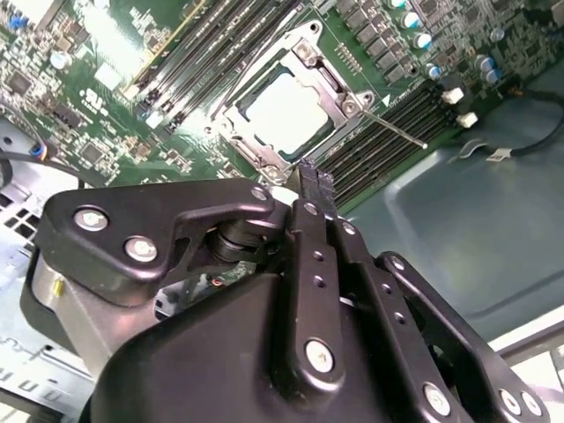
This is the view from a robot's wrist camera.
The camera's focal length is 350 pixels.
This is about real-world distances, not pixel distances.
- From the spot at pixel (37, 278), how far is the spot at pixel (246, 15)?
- 0.18 m
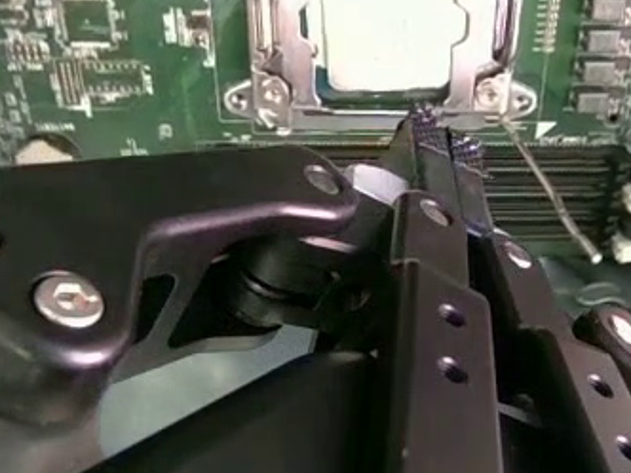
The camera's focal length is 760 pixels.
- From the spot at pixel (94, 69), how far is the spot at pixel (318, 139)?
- 0.08 m
